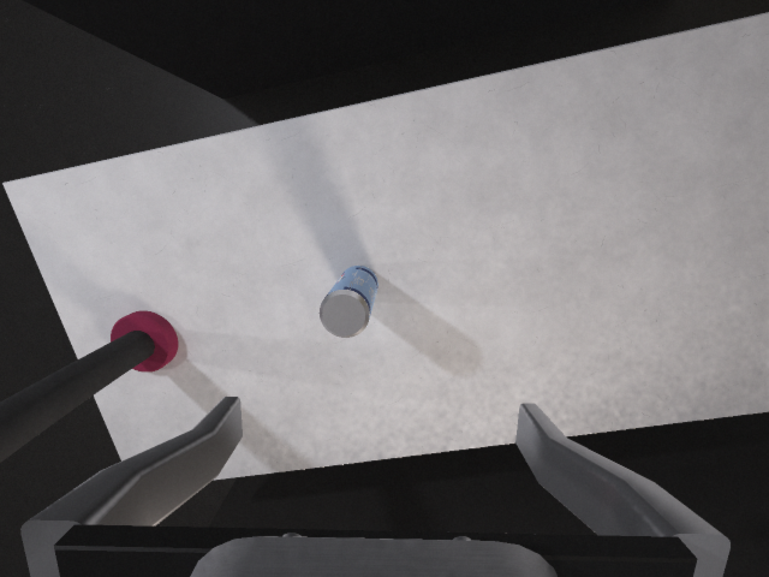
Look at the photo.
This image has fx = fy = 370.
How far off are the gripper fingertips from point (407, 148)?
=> about 39.6 centimetres
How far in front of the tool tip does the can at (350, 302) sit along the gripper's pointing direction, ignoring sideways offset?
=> about 24.2 centimetres
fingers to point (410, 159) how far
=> about 39.2 centimetres
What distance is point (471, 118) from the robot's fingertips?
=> about 41.8 centimetres
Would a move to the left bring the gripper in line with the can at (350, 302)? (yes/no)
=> yes
